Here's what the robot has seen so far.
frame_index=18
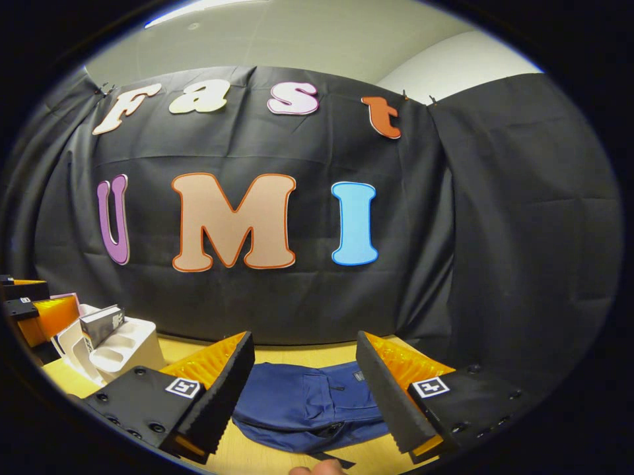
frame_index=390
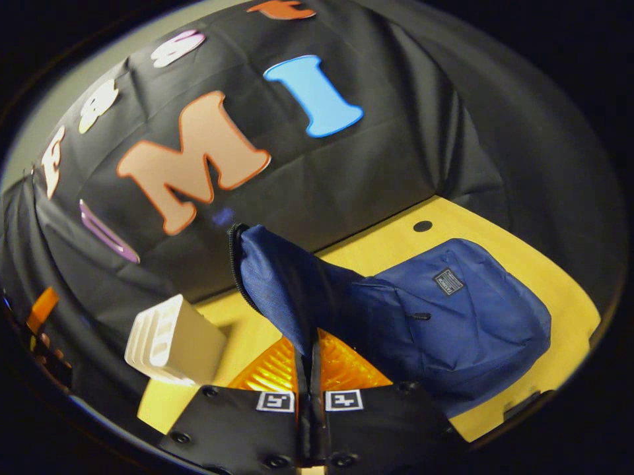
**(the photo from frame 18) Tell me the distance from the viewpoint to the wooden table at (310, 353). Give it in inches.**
19.1

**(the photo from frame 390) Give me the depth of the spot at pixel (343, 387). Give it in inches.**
2.8

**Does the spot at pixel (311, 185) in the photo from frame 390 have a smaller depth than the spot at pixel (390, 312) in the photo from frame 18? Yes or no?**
Yes.

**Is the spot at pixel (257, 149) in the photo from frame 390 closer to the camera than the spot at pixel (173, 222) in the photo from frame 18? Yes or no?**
Yes.

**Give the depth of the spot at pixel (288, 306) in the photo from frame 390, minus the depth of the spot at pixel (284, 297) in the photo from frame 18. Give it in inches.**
-14.8

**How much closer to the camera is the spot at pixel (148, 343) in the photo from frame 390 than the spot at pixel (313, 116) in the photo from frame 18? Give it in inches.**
7.2

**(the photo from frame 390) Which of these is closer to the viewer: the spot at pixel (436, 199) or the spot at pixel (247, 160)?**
spot at pixel (247, 160)

